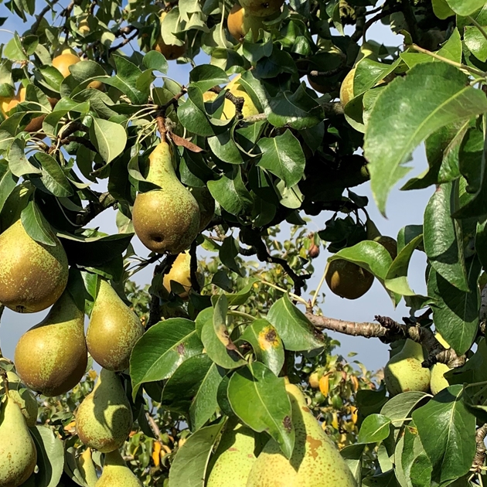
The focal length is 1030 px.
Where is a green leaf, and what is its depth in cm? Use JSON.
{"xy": [415, 120], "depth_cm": 56.3}
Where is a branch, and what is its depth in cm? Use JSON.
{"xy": [392, 335], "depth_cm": 89.4}
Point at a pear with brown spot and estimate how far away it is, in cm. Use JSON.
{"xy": [165, 207], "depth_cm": 87.4}
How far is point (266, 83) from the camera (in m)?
1.00
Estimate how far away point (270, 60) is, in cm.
100.8
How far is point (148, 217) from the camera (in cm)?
87.6
